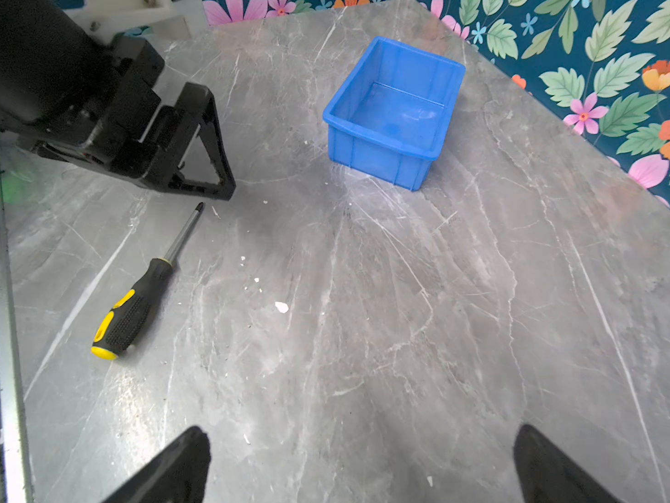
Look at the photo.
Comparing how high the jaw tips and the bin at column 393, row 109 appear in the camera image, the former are lower.
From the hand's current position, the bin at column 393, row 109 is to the right.
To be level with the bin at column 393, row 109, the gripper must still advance 43.7 centimeters.
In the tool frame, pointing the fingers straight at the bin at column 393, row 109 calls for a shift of 6.4 centimeters to the right and 7.6 centimeters up.
